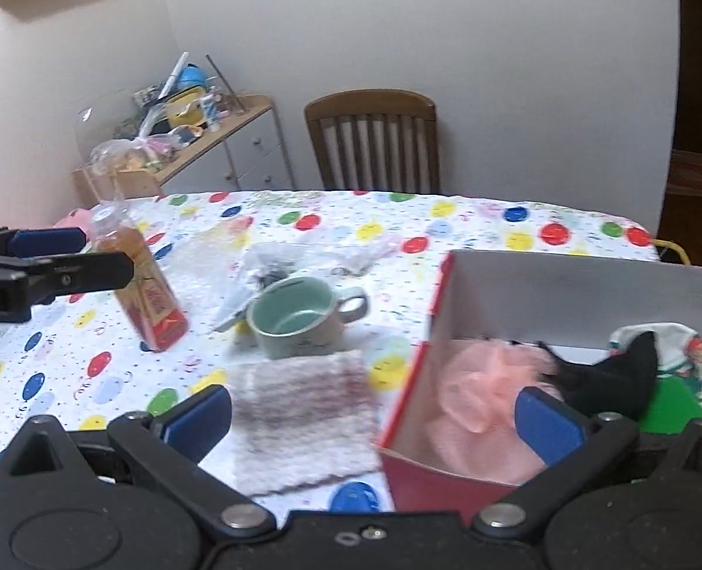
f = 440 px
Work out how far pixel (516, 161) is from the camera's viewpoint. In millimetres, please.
1249 mm.
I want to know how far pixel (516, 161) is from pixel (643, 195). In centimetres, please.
44.2 cm.
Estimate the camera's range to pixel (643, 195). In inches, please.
45.2 in.
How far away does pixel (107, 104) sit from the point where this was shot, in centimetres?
105.2 cm.
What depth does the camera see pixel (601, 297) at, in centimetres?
35.1 cm.
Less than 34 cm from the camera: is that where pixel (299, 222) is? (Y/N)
N.
